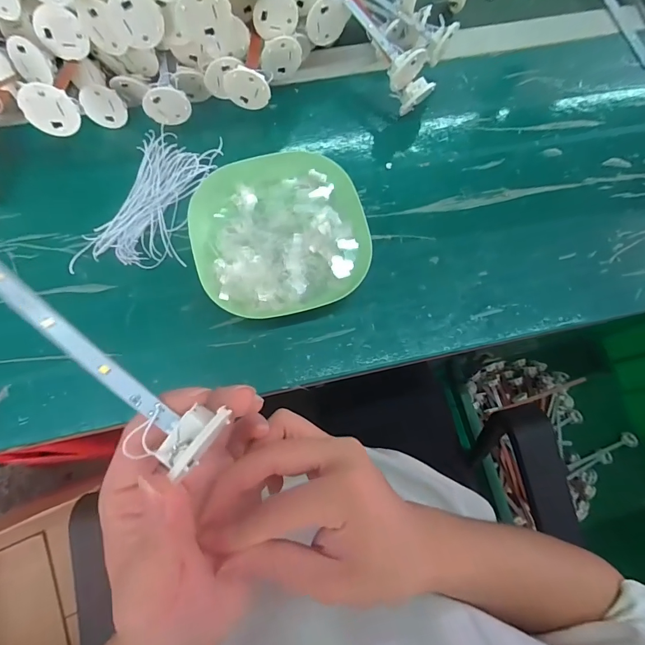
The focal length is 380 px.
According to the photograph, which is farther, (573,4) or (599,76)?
(573,4)

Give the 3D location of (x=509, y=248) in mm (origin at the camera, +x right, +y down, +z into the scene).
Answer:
(171, -68, 350)

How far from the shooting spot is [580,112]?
38.8 cm

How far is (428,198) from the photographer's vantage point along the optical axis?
1.185 ft

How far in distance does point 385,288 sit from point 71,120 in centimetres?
28.5

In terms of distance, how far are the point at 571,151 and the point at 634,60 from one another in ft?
0.51

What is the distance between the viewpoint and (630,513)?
3.671 ft

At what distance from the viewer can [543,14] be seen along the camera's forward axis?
1.468 ft

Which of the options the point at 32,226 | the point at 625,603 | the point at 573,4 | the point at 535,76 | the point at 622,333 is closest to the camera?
the point at 625,603

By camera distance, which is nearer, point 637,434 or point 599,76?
point 599,76

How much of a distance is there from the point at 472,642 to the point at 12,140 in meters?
0.53

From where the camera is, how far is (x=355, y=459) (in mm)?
208

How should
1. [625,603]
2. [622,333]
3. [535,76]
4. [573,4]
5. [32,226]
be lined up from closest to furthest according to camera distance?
[625,603] → [32,226] → [535,76] → [573,4] → [622,333]

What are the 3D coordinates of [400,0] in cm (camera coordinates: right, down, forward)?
(7.5, -31.1, 37.0)

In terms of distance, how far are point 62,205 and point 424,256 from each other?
349 millimetres

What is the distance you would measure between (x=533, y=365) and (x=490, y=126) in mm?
786

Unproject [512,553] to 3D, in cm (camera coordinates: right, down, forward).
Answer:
(14.0, 17.0, 28.2)

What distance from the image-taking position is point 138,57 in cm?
34.5

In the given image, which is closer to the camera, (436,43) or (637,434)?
(436,43)

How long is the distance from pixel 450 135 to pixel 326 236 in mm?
174

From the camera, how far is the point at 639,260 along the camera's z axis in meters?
0.35

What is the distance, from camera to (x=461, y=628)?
232mm

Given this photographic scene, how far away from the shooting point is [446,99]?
0.40 metres
